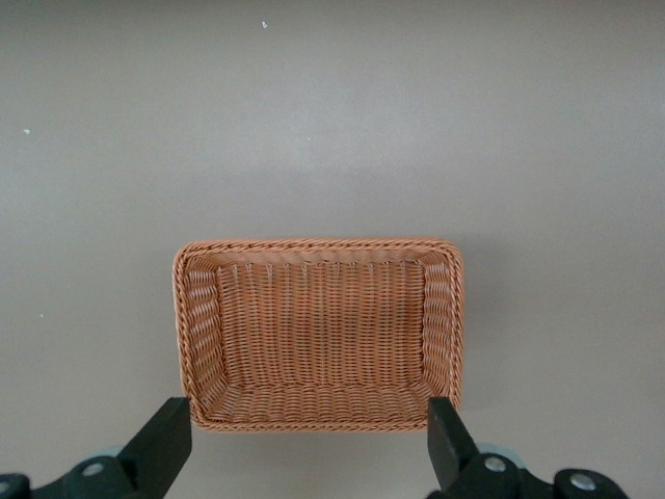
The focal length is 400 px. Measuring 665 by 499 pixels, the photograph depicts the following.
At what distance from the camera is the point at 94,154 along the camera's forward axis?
1.687 feet

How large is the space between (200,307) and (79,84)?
1.043 feet

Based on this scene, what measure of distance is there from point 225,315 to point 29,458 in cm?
36.9

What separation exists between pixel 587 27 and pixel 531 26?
6.8 cm

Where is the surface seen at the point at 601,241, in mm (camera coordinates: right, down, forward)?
(349, -16, 526)

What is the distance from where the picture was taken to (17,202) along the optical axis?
524 mm

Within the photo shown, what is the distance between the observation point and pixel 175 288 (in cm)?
47.1

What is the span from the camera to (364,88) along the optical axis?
19.67 inches

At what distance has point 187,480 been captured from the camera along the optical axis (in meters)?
0.584

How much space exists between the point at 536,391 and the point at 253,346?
0.398 metres

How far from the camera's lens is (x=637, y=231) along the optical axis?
52.4 cm

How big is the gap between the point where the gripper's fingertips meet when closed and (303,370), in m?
0.398

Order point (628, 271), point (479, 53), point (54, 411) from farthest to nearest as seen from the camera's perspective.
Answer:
point (54, 411), point (628, 271), point (479, 53)

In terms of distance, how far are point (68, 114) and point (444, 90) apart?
47.6cm

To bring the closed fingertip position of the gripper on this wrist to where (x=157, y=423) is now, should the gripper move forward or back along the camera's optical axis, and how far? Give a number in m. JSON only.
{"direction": "back", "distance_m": 0.036}

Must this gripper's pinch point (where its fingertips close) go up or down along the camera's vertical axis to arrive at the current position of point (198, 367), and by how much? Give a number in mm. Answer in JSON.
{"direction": "down", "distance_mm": 81}

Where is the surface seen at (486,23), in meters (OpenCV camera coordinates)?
(0.184, -0.281, 0.487)

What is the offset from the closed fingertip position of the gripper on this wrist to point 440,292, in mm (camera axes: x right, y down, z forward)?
(140, -14, 336)

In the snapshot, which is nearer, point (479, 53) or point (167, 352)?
point (479, 53)

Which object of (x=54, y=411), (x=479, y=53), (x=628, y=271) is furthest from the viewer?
(x=54, y=411)

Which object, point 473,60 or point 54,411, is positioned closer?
point 473,60

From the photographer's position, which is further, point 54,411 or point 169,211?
point 54,411

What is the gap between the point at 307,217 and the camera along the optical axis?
1.722 ft

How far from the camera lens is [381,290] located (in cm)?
52.9

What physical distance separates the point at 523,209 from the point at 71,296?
615mm

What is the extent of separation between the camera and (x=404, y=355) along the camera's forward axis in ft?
1.781

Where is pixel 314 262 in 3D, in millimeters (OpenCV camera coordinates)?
(-28, 11, 521)
